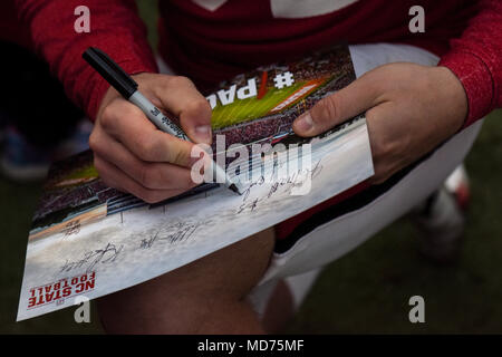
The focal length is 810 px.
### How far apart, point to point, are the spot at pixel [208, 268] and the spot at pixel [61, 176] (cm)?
13.3 cm

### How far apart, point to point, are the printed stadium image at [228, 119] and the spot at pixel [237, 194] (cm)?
5.9 cm

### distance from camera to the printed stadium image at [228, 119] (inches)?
20.9 in

